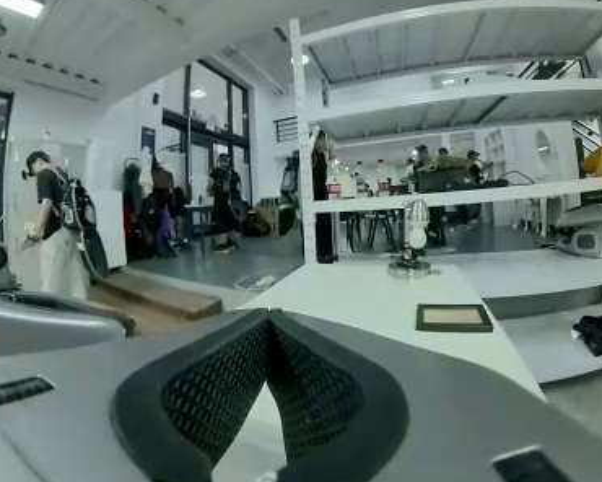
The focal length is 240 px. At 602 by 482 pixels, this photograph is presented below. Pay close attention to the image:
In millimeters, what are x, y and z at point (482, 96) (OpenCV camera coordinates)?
(726, -512, 741)

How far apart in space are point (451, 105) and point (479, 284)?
2.556 feet

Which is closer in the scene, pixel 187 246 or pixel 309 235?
pixel 309 235

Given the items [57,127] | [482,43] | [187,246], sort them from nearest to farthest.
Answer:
[482,43]
[57,127]
[187,246]

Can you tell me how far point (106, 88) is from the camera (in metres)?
2.191

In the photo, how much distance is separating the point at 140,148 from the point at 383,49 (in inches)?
138.14

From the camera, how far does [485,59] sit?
1057mm

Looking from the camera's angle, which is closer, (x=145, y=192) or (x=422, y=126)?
(x=422, y=126)

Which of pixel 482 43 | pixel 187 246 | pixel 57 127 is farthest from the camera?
pixel 187 246

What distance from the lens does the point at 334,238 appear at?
1528 mm

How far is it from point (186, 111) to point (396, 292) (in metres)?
4.824

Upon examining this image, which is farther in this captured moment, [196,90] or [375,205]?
[196,90]

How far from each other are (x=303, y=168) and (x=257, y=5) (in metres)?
1.652

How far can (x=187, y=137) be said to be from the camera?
13.195 feet

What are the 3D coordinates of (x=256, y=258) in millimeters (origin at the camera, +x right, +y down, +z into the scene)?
(-561, 225, 3110)

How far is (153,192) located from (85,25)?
219.1 cm

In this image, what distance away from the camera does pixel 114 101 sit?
7.624 feet

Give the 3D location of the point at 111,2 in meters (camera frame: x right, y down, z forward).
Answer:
(-1.398, -1.700, 0.942)

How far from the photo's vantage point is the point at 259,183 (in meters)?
5.402

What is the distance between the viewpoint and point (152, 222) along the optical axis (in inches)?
116.08

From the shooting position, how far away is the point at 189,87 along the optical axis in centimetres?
388.1

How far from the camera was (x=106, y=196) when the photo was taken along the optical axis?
2.264m

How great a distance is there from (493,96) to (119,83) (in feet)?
11.810
